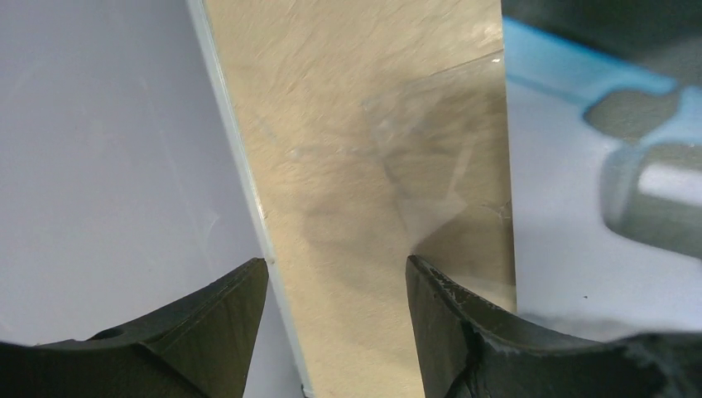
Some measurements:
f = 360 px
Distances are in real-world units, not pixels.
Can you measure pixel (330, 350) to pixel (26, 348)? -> approximately 182 mm
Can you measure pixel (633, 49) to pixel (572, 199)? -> approximately 42 mm
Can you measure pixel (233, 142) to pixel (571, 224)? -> approximately 170 mm
